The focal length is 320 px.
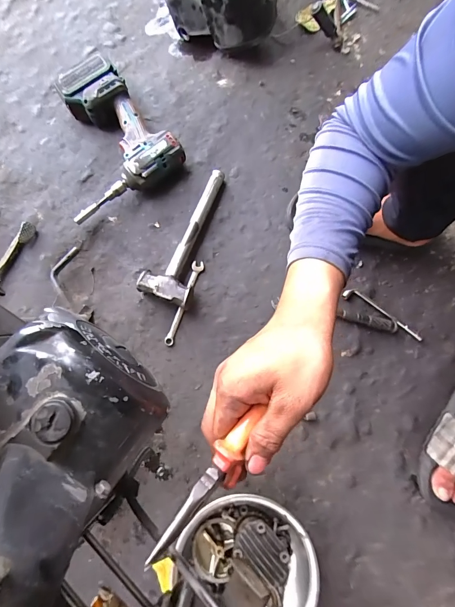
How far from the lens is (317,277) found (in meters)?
0.265

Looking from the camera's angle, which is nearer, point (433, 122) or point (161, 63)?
point (433, 122)

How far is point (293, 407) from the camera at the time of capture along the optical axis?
0.228m

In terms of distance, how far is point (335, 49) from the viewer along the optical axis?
25.80 inches

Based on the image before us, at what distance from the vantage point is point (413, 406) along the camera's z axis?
0.583m

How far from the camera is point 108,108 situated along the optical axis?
547 millimetres

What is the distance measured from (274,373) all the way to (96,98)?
578 mm

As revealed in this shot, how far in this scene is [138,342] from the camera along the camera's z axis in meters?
0.552

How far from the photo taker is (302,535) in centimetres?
51.4

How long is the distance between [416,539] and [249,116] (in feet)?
2.599

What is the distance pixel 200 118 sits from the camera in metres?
0.611

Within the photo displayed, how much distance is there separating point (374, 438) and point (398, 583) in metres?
0.217

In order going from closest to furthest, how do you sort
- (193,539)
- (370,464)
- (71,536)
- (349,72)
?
(71,536) < (193,539) < (370,464) < (349,72)

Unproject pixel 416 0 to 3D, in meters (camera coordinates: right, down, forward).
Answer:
(0.427, -0.692, 0.708)

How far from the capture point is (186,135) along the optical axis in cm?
60.1

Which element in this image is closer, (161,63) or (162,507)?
(162,507)

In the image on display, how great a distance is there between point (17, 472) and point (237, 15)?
2.437 feet

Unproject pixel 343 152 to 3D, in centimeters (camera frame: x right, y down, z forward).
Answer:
(11.0, -14.7, 30.4)

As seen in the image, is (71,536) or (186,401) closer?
(71,536)

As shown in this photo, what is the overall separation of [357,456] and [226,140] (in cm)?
62.2

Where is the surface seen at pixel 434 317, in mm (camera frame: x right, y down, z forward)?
(369, 21, 605)

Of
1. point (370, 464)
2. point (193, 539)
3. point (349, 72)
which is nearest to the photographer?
point (193, 539)

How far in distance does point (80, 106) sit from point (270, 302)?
50.1cm
